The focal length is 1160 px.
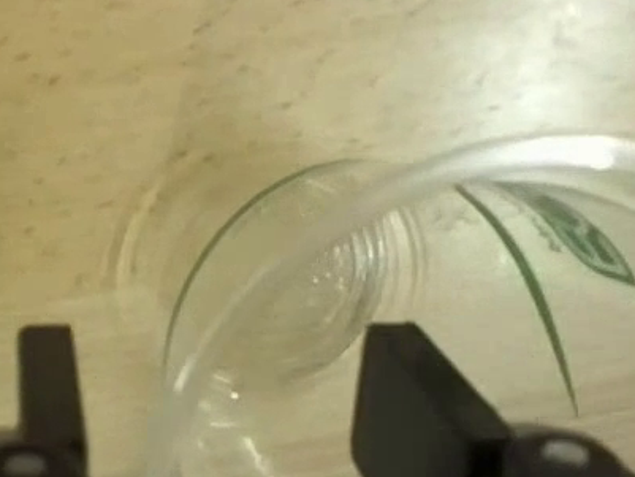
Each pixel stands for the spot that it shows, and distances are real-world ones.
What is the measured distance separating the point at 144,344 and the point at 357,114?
65mm

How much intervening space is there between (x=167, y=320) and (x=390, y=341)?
8.6cm

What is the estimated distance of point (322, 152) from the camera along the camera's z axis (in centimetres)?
24.7

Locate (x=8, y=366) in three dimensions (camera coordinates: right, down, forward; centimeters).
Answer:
(-6.5, 2.7, 23.8)

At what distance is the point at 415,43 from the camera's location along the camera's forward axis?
0.247m

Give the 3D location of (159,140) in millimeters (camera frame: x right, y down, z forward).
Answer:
(-32, -20, 235)

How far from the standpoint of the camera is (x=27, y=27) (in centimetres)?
22.1

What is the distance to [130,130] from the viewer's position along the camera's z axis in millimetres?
233

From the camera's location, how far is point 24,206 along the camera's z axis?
0.230 meters

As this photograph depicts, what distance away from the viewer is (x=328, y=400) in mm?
263

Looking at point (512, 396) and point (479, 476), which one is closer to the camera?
point (479, 476)

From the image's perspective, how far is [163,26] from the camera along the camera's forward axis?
0.753 feet

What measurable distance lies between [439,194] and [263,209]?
3.8cm

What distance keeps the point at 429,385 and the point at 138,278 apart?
0.100 metres

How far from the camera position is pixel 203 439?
0.841ft

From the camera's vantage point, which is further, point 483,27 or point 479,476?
point 483,27

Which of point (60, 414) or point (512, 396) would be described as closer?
point (60, 414)

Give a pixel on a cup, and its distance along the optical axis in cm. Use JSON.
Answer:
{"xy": [551, 339], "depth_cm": 27.5}
